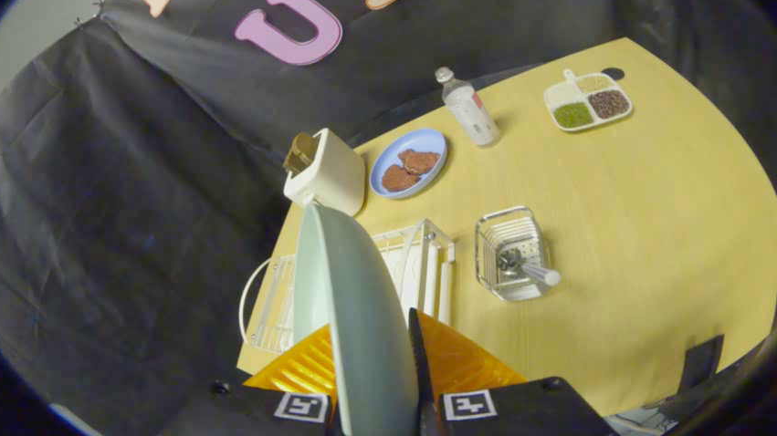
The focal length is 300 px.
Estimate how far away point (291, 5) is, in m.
0.645
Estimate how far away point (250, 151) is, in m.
1.071
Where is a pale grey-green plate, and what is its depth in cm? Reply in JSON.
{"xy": [356, 334], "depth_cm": 8.2}
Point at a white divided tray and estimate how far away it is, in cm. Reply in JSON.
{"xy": [589, 101], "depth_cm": 44.0}
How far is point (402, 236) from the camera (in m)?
0.550
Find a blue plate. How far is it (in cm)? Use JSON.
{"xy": [408, 161], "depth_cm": 67.8}
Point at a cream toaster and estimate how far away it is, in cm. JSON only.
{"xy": [324, 173], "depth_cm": 63.8}
